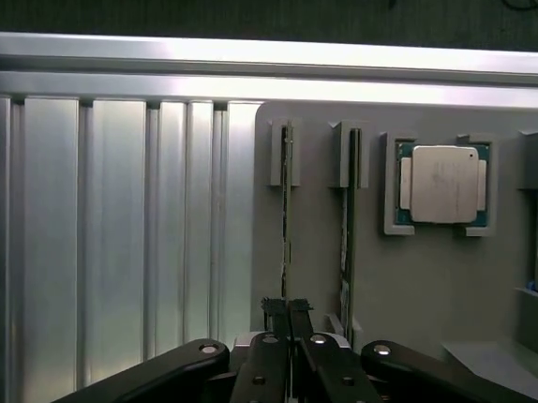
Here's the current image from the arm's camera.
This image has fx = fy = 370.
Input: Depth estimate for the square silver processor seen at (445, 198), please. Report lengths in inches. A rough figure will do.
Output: Maybe 8 in.
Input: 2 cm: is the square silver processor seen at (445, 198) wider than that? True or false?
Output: True
